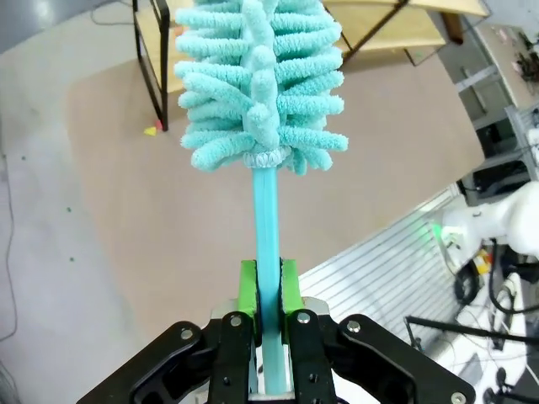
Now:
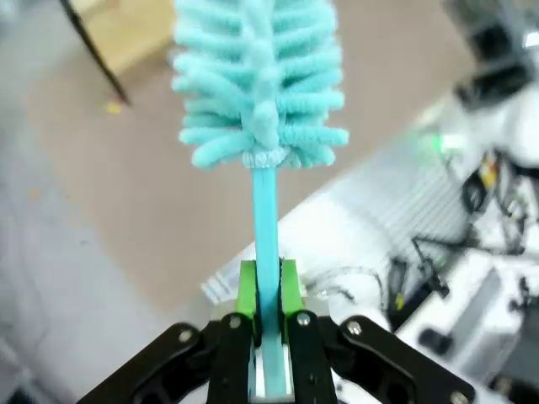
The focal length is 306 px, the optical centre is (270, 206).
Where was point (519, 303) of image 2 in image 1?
[495, 391]
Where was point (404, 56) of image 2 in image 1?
[423, 142]
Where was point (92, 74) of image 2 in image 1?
[136, 92]
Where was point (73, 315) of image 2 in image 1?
[42, 329]
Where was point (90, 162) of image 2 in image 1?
[115, 177]
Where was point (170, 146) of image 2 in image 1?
[197, 183]
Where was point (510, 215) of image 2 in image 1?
[497, 304]
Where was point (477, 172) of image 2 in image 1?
[471, 261]
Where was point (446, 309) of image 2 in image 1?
hidden
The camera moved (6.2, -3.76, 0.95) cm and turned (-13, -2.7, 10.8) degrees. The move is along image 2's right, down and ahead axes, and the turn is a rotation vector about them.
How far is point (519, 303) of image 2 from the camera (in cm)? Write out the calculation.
Same point in image 1: (495, 391)
Lens distortion: too large to triangulate
Depth by eye ~ 98.3 cm
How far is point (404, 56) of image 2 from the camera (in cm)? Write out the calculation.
Same point in image 1: (423, 142)
Lens distortion: too large to triangulate
Depth by eye ~ 71.5 cm
